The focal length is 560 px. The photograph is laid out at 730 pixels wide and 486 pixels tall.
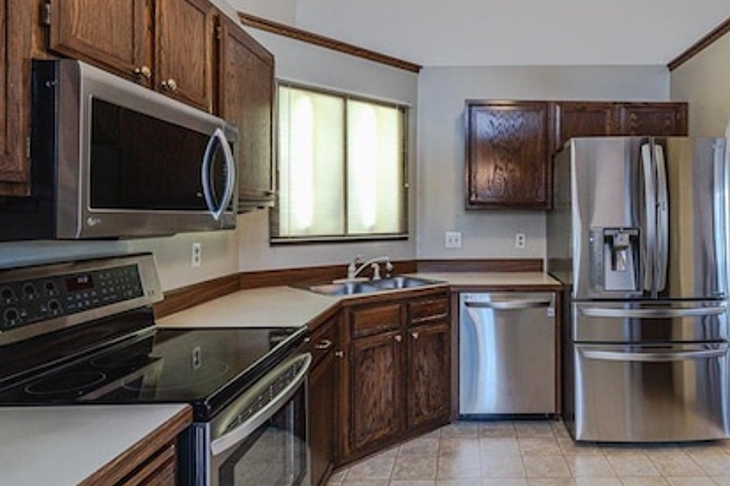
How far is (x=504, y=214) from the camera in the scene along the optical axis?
4.16 meters

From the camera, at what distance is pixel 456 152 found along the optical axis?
4.15m

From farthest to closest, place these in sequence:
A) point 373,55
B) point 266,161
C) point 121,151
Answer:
point 373,55 → point 266,161 → point 121,151

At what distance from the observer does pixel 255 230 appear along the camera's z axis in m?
3.26

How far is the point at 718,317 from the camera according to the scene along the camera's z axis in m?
3.18

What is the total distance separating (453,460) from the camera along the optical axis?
313cm

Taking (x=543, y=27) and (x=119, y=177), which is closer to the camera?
(x=119, y=177)

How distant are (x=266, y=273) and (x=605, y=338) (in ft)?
6.55

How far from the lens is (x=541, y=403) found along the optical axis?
140 inches

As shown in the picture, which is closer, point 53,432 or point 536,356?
point 53,432

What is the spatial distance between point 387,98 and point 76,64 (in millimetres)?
2837

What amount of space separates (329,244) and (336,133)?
2.40 feet

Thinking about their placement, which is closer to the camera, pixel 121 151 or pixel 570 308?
pixel 121 151

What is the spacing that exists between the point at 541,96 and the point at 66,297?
352cm

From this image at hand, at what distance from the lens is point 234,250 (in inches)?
124

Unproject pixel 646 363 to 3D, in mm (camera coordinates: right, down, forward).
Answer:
(1602, 676, 3191)

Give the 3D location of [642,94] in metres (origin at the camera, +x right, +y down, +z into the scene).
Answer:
(2.11, -1.13, 4.09)

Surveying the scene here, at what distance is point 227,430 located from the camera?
143 cm

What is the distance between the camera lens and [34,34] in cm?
125

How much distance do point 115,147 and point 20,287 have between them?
1.61 ft

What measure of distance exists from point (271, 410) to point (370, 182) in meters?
2.37

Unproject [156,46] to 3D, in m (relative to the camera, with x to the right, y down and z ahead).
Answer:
(-0.66, -0.63, 1.77)

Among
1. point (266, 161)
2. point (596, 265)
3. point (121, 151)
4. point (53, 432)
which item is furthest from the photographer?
point (596, 265)
